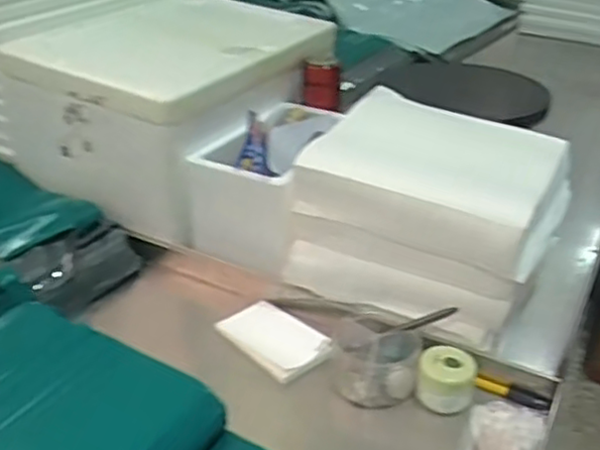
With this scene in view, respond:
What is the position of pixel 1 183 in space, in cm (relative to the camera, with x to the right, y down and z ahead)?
(-44.4, -6.2, 103.8)

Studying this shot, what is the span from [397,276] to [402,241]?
0.047 metres

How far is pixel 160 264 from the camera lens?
3.153 ft

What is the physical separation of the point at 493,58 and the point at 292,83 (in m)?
1.002

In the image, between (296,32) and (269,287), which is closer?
(269,287)

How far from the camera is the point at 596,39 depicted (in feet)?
6.434

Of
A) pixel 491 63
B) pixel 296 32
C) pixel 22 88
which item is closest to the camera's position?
pixel 22 88

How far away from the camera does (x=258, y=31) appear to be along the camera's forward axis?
1.158 metres

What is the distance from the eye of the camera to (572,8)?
1.929 meters

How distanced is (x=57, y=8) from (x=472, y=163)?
0.666 m

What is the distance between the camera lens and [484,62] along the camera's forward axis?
184.9cm

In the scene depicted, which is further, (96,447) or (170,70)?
(170,70)

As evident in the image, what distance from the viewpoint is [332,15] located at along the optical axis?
2.115 metres

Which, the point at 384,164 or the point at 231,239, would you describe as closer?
the point at 384,164

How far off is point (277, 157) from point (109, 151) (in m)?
0.236

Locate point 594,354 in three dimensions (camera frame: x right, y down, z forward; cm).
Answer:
(85.6, 37.7, 199.8)

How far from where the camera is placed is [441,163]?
0.810 metres

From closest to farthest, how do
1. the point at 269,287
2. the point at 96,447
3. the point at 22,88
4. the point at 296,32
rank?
the point at 96,447
the point at 269,287
the point at 22,88
the point at 296,32

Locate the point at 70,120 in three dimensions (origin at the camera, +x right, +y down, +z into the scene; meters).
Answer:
(-0.317, -0.144, 0.958)

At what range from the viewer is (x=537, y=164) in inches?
32.37

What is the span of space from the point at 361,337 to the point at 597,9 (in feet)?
4.868

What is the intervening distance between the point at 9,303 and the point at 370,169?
0.438 metres

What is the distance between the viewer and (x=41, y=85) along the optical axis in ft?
3.166
